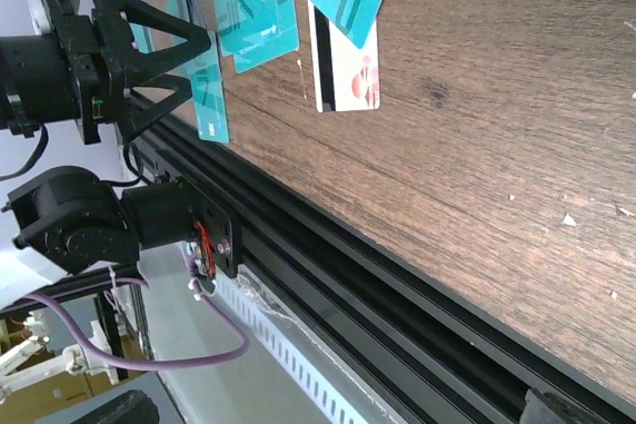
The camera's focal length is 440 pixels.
**Question:** In the camera image, which one lacks the other on its left side: the card at [347, 74] or the black frame rail at [450, 368]?
**Answer:** the card

**Question:** Project the centers of the black frame rail at [450, 368] and the card at [347, 74] onto the image's horizontal axis. Which end of the resulting interval, left or right, comes from the card at [347, 74]?
**Answer:** left

